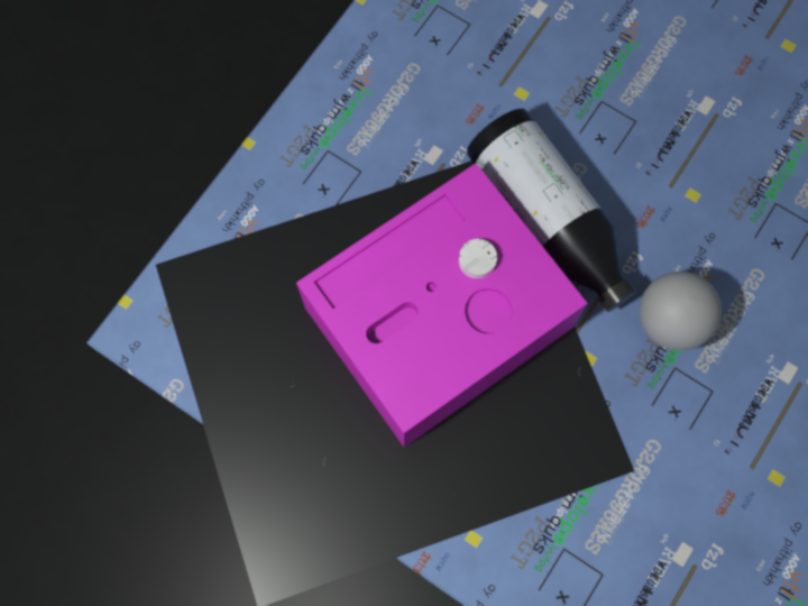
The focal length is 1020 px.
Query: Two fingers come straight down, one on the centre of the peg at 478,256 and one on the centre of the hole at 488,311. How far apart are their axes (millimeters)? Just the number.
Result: 43
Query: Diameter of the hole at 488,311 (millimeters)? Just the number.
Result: 38
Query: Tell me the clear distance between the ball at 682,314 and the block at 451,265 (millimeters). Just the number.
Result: 52
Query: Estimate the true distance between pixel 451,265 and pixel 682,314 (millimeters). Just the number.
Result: 191
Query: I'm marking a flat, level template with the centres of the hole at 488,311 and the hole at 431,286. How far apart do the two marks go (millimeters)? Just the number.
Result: 50
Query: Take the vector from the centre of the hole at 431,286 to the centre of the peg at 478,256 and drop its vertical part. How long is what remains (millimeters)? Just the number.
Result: 43
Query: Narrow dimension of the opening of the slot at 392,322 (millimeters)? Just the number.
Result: 17
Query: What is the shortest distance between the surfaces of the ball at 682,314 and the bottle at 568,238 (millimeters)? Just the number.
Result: 6
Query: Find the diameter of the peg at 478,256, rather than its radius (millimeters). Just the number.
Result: 30
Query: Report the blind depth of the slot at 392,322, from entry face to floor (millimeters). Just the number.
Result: 18
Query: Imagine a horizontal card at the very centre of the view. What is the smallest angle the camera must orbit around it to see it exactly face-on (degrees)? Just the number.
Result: 16
